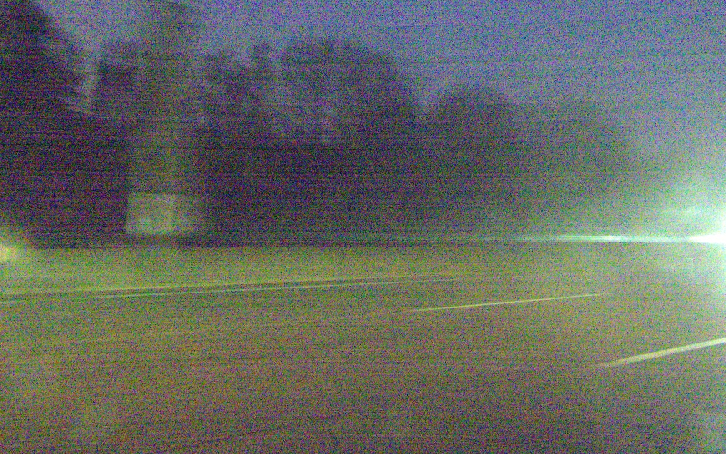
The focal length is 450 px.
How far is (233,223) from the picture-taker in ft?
125

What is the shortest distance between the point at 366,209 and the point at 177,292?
1524 inches

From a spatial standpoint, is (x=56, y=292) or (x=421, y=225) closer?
(x=56, y=292)

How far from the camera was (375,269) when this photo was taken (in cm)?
1397

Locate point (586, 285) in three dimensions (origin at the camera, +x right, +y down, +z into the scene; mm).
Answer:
(5732, 1440, 11441)

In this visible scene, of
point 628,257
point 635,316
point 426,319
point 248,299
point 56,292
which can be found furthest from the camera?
point 628,257

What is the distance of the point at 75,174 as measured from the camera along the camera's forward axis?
3725cm

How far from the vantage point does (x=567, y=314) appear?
803 centimetres

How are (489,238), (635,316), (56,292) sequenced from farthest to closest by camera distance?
(489,238), (56,292), (635,316)

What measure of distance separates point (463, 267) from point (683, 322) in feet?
27.7

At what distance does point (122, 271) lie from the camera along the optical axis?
10.6 metres

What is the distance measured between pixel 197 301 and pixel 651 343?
760 centimetres

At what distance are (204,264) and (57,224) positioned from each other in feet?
87.7

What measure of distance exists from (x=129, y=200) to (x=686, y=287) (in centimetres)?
3201

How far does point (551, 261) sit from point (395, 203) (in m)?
32.6

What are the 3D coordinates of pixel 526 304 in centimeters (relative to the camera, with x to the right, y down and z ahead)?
(332, 151, 906)

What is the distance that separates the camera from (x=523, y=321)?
737 centimetres

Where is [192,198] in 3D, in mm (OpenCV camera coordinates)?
(-4623, -739, 12165)

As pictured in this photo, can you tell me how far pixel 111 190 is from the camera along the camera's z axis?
36.0 meters

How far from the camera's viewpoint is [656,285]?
12977 mm

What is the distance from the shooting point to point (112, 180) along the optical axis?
3688 centimetres

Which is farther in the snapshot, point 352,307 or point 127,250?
point 127,250

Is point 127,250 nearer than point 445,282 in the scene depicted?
Yes
